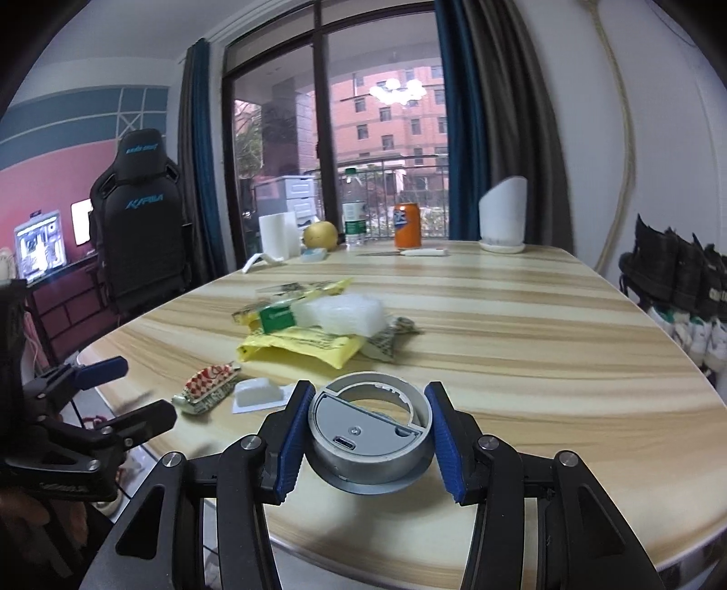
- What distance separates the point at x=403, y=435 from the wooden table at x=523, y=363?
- approximately 5.7 inches
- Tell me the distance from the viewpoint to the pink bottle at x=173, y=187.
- pink bottle not visible
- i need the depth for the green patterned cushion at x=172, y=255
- no green patterned cushion in this image
